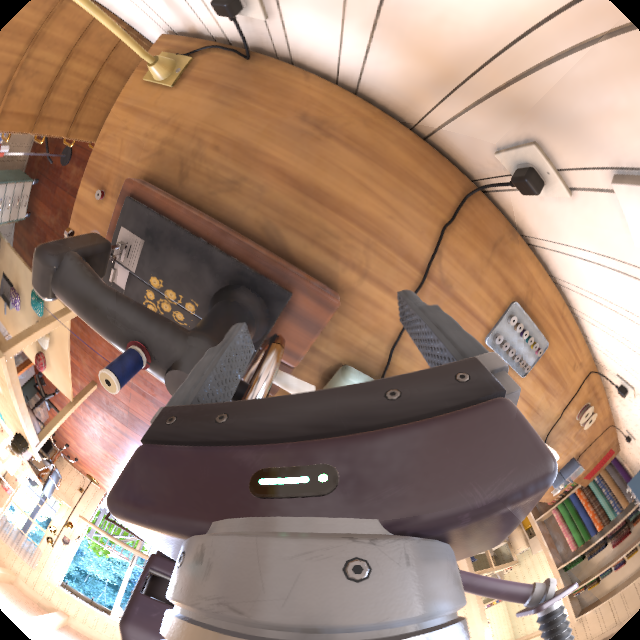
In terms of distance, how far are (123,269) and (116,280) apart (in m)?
0.030

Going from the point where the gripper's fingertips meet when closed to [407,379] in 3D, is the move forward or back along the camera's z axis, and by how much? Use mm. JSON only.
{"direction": "back", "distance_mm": 115}

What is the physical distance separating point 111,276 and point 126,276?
0.114ft

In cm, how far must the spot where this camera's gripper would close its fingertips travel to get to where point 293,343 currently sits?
23.1

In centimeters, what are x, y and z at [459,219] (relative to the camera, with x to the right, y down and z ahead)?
(23.7, -17.1, 37.6)

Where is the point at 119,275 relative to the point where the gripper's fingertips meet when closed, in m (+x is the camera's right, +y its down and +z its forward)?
(-0.352, -0.079, 0.170)

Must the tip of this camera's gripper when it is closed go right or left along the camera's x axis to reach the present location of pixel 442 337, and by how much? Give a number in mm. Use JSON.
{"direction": "right", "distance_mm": 53}

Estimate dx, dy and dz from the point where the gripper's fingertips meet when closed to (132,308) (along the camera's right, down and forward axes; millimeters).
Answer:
(-189, -13, 26)

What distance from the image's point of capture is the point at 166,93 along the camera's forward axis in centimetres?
28.6

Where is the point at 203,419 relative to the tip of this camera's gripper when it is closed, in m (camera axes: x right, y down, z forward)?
(-0.038, 0.030, -0.114)

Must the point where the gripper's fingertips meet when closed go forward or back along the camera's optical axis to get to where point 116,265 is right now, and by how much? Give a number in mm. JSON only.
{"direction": "forward", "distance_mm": 163}

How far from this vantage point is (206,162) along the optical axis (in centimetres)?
34.7

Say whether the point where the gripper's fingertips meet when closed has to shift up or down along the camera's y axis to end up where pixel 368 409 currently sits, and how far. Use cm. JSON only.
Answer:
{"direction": "down", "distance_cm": 2.1}

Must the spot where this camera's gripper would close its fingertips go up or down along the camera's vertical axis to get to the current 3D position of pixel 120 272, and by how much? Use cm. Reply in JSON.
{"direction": "up", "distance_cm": 8.4}

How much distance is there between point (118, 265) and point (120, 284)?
3.4 centimetres

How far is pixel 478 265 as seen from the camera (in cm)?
40.4

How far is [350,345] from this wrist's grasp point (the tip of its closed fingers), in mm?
291

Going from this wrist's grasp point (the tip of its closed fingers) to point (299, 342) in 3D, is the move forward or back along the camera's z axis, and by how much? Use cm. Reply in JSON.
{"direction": "forward", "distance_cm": 22.3}

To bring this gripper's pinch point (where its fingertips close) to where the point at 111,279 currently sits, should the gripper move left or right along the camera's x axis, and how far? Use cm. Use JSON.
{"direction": "left", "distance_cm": 37.0}

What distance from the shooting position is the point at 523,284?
413 millimetres
